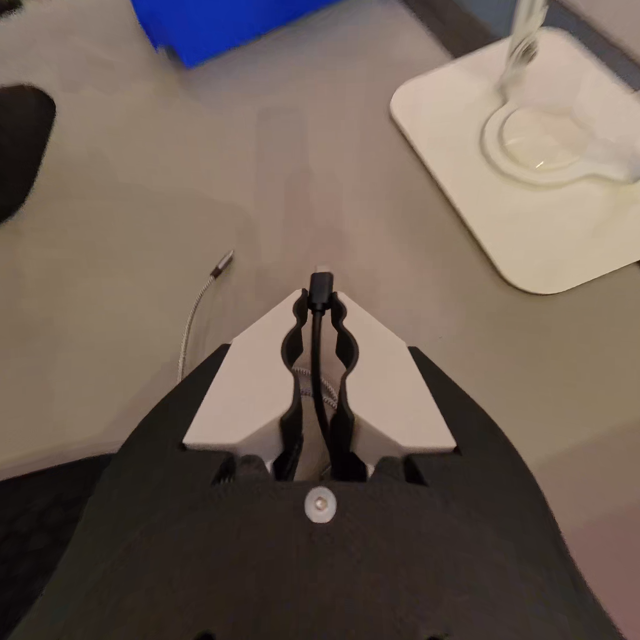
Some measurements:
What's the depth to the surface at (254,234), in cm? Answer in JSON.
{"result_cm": 23.2}
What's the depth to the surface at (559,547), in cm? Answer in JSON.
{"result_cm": 4.8}
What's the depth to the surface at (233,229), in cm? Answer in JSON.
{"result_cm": 23.6}
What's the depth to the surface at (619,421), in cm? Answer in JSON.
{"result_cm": 16.2}
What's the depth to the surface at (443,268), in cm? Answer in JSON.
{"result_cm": 20.3}
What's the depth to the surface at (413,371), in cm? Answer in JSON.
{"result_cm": 8.4}
